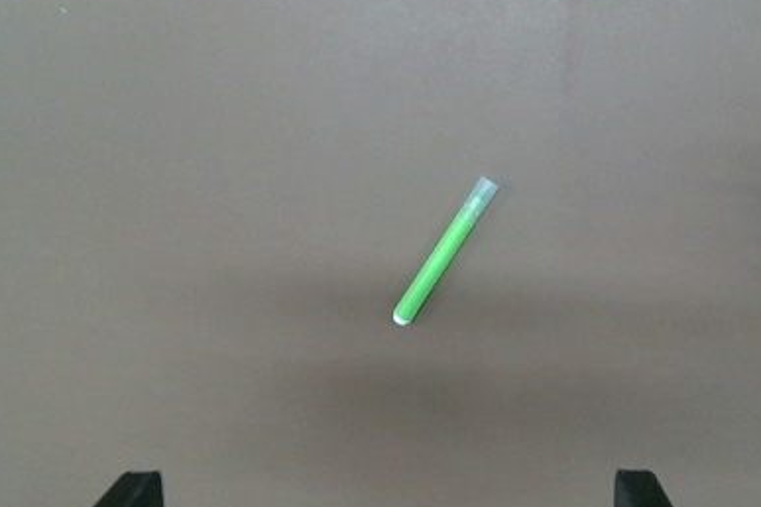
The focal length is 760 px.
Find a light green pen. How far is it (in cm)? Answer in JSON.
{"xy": [425, 280], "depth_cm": 58.4}
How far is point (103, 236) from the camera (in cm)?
60.8
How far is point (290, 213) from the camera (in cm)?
59.6
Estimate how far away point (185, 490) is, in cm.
62.7
